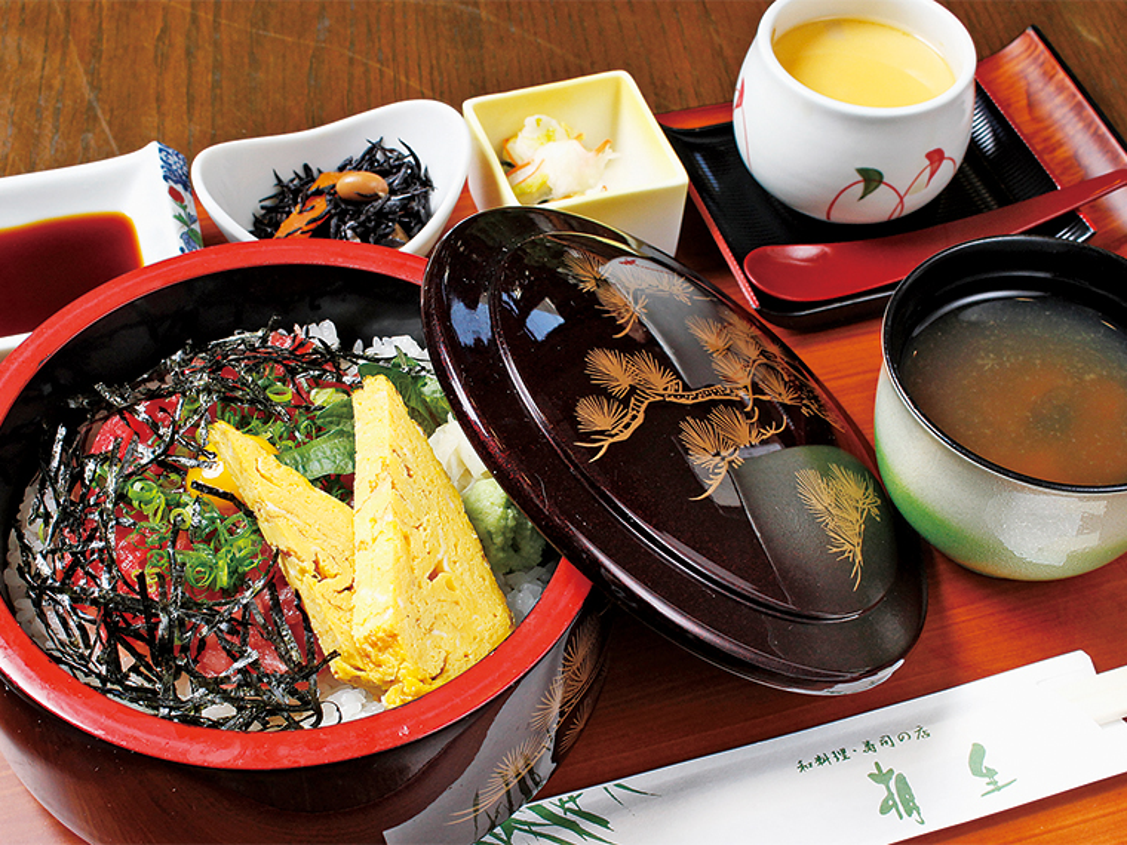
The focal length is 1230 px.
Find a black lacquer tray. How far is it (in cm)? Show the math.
Position in the image: (776, 223)
Endpoints: (711, 220), (1055, 187)
Size in the image = √((1055 - 711)² + (220 - 187)²) = 346 px
Actual size ≈ 14.0 cm
Depth = focal length · actual size / size in the image = 1230 · 14.0 / 346 = 49.8 cm
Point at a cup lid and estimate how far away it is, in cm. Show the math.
Position in the image: (672, 448)
Endpoints: (450, 234), (899, 661)
Size in the image = √((899 - 450)² + (661 - 234)²) = 620 px
Actual size ≈ 16.4 cm
Depth = focal length · actual size / size in the image = 1230 · 16.4 / 620 = 32.5 cm
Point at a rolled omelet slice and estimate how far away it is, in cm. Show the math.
Position in the image: (414, 558)
Endpoints: (378, 377), (438, 685)
Size in the image = √((438 - 378)² + (685 - 377)²) = 314 px
Actual size ≈ 8.1 cm
Depth = focal length · actual size / size in the image = 1230 · 8.1 / 314 = 31.7 cm
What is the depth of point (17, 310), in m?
0.457
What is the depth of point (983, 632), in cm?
38.8
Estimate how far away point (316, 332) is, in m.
0.398
